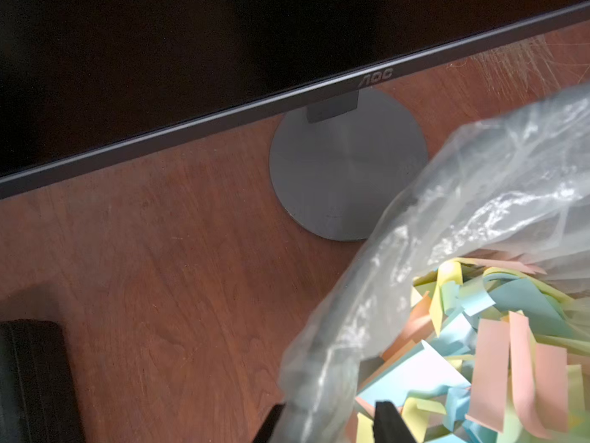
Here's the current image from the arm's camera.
need width of the pink note at column 490, row 377
[cm] Just the number.
1.9
